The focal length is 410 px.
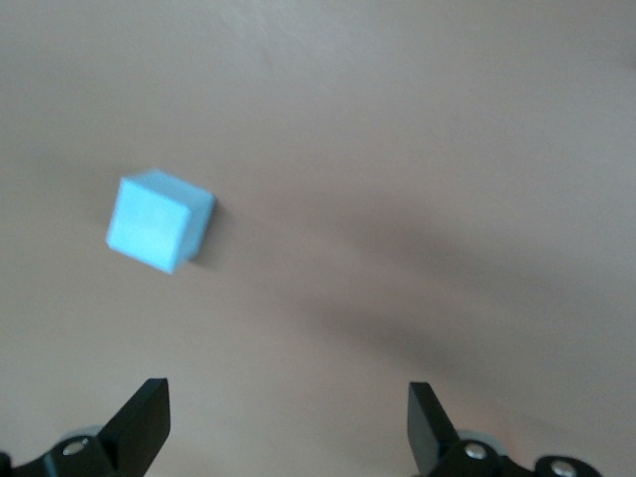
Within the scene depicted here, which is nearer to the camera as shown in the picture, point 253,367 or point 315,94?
point 315,94

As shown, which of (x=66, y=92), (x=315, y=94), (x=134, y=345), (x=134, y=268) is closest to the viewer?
(x=315, y=94)

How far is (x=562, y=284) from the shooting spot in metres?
0.372

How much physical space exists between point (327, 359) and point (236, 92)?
27.5cm

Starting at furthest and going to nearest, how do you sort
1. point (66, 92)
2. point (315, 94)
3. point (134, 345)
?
1. point (134, 345)
2. point (66, 92)
3. point (315, 94)

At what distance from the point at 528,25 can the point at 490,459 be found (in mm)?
332

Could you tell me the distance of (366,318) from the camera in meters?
0.405

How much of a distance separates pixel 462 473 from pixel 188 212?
0.287 metres

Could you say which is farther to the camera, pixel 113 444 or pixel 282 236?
pixel 282 236

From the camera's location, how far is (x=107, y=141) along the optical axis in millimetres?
380

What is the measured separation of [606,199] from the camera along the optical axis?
34.6 centimetres

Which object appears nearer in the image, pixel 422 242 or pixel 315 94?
pixel 315 94

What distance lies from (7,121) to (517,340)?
534mm

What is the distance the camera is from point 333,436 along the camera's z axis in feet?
1.483

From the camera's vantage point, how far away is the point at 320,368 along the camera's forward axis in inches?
16.85

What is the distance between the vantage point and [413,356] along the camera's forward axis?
1.350ft

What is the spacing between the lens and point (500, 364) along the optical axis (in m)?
0.403

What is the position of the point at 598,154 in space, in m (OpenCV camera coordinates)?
(0.235, -0.070, 0.337)

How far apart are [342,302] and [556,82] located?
0.264 m

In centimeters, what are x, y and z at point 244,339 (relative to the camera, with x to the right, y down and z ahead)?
(-7.8, 10.7, 42.8)

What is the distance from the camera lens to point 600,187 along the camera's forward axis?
344 mm

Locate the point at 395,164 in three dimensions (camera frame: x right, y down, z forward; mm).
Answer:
(68, -65, 358)

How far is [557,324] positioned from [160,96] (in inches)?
16.73
